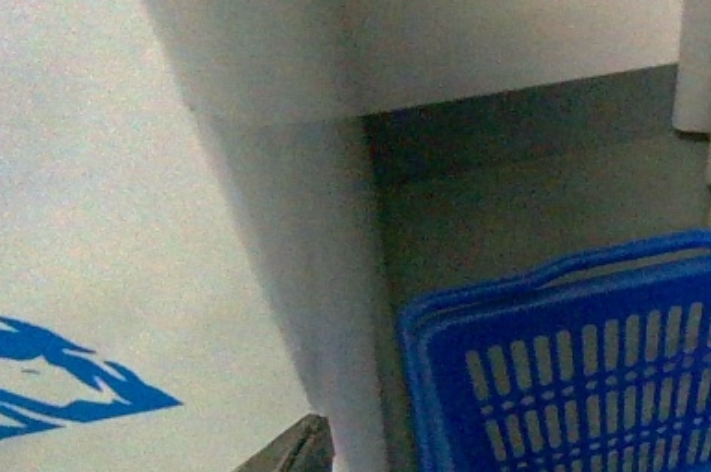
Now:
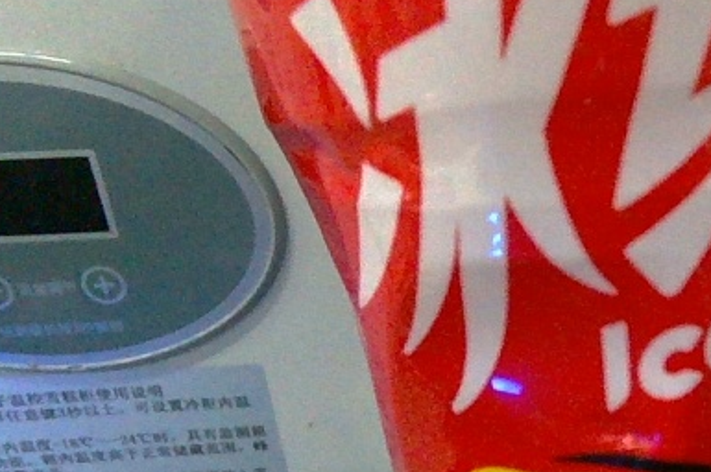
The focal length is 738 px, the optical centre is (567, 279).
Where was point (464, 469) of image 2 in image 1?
moved
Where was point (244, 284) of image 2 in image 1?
out of view
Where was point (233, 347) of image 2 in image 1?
out of view
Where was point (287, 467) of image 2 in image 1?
out of view
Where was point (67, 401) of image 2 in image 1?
out of view
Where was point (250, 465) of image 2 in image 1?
out of view
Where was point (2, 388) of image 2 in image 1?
out of view
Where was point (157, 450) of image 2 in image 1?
out of view
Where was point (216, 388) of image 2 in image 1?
out of view
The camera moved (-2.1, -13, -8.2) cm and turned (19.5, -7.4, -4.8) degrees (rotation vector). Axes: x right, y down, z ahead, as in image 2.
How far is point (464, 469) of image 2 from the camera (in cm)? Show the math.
Same point in image 1: it moved, so can't triangulate
Estimated depth ≈ 6.2 cm
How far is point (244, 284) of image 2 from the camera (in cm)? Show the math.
Same point in image 1: out of view, so can't triangulate
Estimated depth ≈ 20.3 cm
